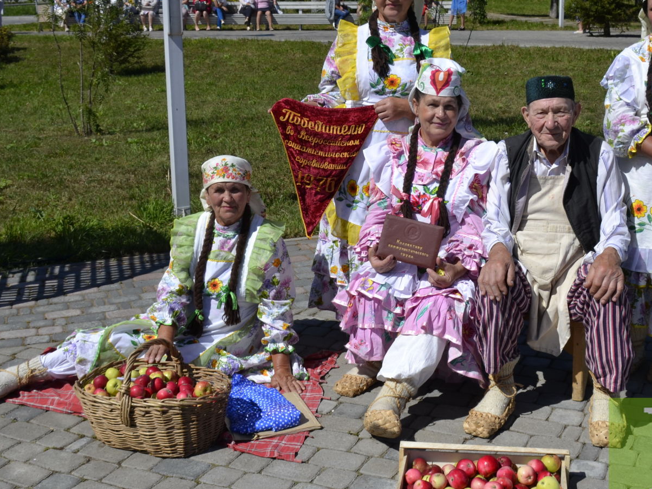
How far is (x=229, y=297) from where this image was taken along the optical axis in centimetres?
506

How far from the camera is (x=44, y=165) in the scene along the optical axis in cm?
1126

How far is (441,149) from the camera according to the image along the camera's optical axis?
487 centimetres

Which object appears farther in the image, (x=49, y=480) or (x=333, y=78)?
(x=333, y=78)

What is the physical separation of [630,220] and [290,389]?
2.11 metres

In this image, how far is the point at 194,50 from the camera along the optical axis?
21.0 m

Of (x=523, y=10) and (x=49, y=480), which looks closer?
(x=49, y=480)

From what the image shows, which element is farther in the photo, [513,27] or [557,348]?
[513,27]

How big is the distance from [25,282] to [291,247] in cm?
227

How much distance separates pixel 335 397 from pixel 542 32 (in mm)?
23605

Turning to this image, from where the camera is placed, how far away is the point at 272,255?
5.00m

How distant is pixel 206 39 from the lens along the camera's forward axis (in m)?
22.7

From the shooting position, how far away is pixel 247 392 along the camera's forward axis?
4.78 meters

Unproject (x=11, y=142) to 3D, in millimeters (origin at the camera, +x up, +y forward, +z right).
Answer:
(1487, 13042, -4542)

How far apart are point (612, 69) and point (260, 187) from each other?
557cm

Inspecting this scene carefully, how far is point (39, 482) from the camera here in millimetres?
4145

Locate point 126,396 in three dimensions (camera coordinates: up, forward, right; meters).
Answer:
(-0.71, 4.22, -0.93)

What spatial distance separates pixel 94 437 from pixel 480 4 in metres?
17.2

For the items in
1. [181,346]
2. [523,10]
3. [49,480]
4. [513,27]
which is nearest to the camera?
[49,480]

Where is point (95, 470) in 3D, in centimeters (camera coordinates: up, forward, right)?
(-106, 424, -107)

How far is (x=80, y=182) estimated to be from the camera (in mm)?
10303

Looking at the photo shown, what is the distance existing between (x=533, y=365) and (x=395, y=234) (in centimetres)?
139

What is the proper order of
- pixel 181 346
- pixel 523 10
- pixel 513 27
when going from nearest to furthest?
pixel 181 346 < pixel 513 27 < pixel 523 10
